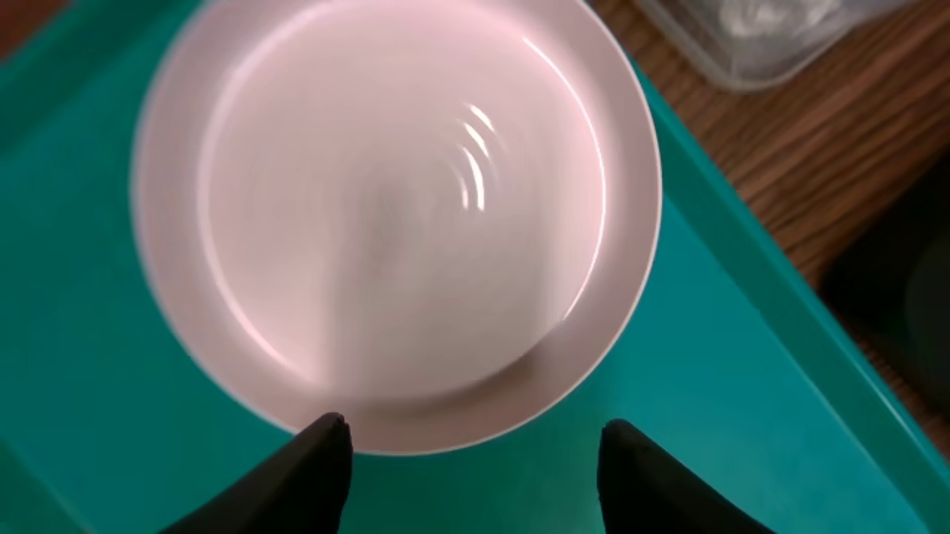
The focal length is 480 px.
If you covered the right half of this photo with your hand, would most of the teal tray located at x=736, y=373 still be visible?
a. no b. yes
a. no
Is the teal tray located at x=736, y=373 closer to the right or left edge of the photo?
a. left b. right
b. right
